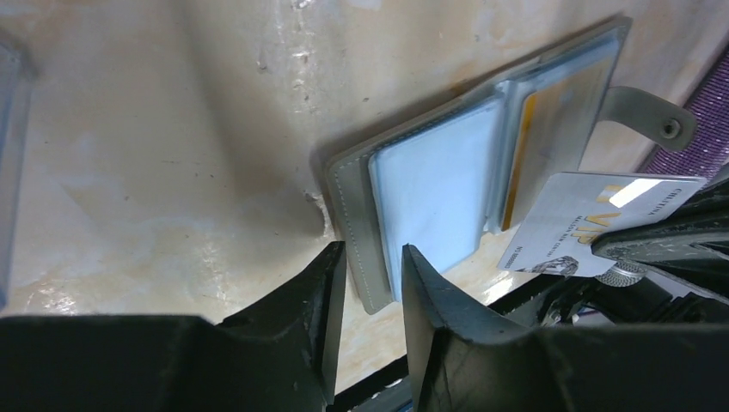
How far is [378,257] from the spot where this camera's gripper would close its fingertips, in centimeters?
1.9

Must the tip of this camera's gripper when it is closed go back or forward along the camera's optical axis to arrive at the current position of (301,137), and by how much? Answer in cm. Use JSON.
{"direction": "back", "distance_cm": 3.0}

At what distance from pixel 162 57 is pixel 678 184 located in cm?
17.6

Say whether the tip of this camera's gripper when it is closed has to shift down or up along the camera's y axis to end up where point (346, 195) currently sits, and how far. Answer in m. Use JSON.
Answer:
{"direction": "up", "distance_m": 0.023}

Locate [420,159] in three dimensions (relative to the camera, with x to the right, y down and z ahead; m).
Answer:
(0.019, -0.017, 0.138)

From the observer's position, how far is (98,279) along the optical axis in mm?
111

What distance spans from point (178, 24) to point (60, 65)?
0.026m

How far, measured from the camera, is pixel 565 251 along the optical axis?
183mm

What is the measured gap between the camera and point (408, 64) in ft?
0.408

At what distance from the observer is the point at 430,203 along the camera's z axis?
15.8 cm

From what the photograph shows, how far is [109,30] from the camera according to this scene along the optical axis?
0.079 m

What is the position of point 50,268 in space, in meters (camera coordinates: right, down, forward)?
(-0.089, 0.017, 0.102)

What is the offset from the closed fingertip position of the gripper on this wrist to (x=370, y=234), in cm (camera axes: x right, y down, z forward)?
(0.0, -0.7, 0.6)

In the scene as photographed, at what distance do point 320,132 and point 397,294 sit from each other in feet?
0.337

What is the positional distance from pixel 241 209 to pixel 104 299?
5.0 centimetres

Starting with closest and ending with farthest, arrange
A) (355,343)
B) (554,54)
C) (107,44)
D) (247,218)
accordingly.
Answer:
1. (107,44)
2. (247,218)
3. (554,54)
4. (355,343)

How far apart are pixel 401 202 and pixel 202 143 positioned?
0.245 ft

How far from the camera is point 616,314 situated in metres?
0.395

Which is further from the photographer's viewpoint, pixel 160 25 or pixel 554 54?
pixel 554 54

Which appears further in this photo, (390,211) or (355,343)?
(355,343)

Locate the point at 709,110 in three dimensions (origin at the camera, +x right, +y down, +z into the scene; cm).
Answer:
(24.1, -6.8, 26.1)

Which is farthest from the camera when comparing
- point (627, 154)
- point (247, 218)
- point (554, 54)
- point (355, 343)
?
point (627, 154)

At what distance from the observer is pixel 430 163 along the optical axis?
0.142 meters

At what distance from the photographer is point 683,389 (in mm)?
29

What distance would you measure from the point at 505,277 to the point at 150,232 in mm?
254

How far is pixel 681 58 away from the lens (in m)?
0.229

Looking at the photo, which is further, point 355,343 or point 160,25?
point 355,343
